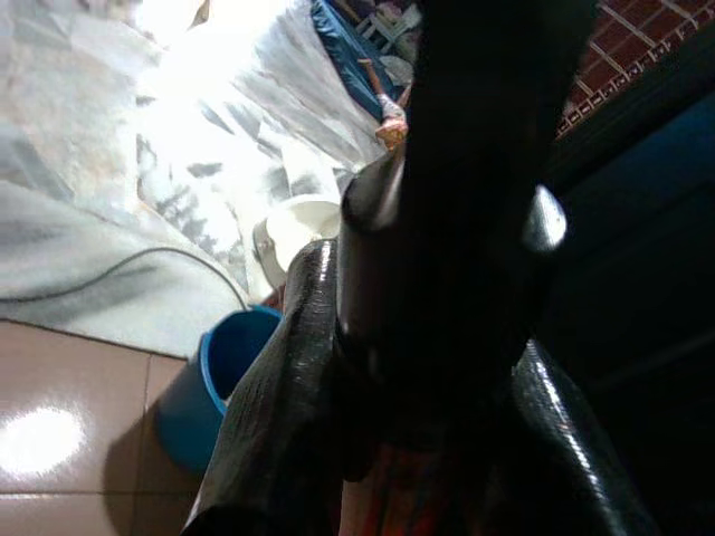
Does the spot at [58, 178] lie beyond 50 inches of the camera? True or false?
false
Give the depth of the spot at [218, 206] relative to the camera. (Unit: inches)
53.0 inches
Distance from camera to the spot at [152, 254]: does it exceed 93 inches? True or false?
false
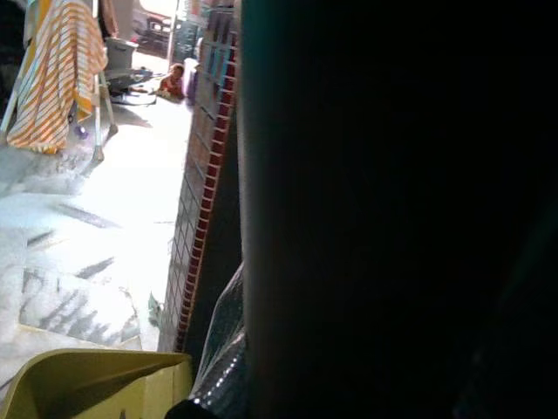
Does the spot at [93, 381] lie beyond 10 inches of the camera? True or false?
true
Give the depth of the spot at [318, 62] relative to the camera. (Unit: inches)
2.2 inches
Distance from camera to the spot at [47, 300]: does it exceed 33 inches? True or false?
true
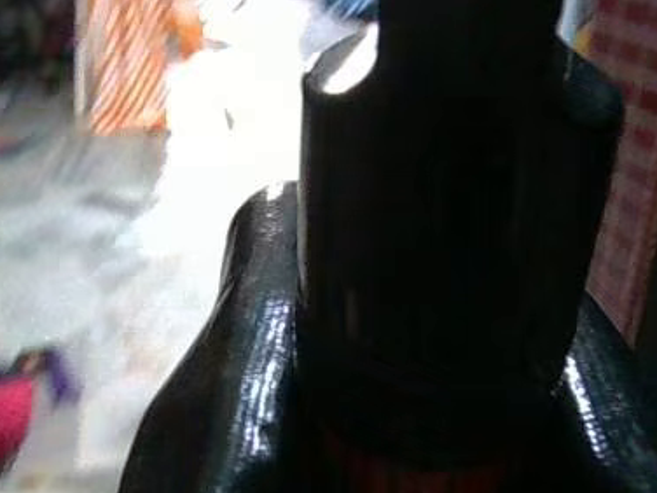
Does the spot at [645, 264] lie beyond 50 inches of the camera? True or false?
false
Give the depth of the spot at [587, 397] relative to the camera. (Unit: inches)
2.5 inches
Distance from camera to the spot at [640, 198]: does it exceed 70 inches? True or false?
false
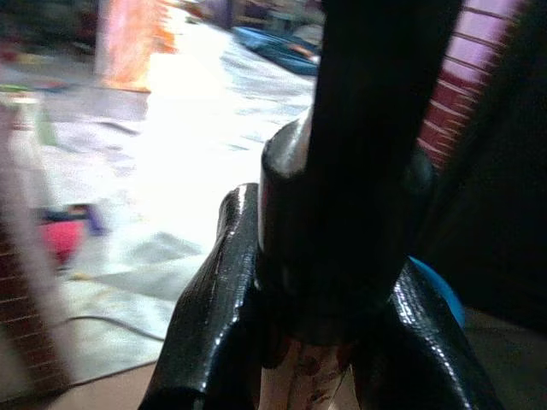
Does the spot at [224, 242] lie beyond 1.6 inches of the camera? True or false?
true
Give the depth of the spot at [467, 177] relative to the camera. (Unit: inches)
35.6 inches
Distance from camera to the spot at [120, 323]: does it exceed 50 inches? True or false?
false
